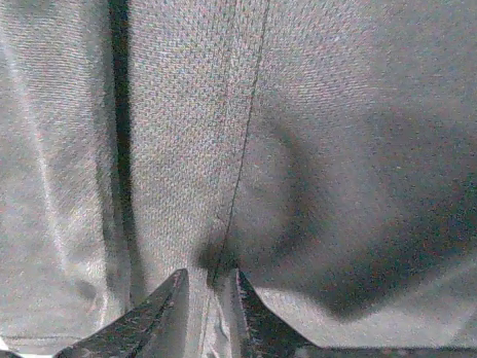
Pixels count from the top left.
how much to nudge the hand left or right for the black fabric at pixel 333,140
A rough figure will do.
Relative to the jaws, the side-to-side position of the black fabric at pixel 333,140 is 0.03 m to the right.

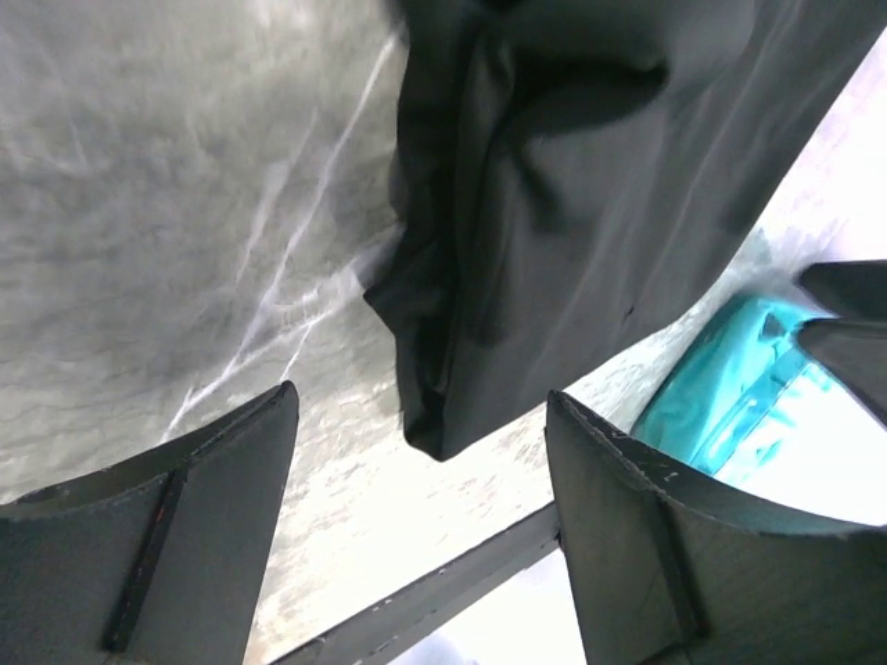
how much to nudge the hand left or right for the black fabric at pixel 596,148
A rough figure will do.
Relative to the jaws, the side-to-side position of the black fabric at pixel 596,148 is 0.04 m to the right.

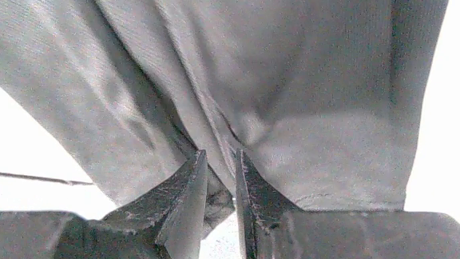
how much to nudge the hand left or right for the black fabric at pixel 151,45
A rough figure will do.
Relative to the jaws, the side-to-side position of the black fabric at pixel 151,45 is 0.03 m to the left.

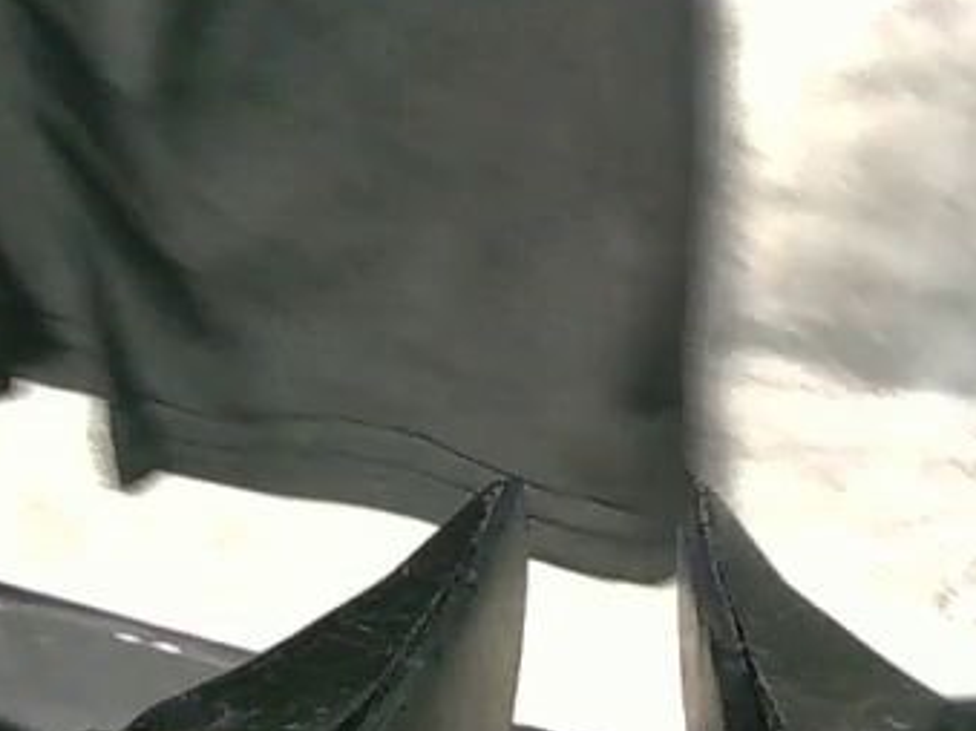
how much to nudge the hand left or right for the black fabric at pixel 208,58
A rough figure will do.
Relative to the jaws, the side-to-side position of the black fabric at pixel 208,58 is 0.06 m to the left.

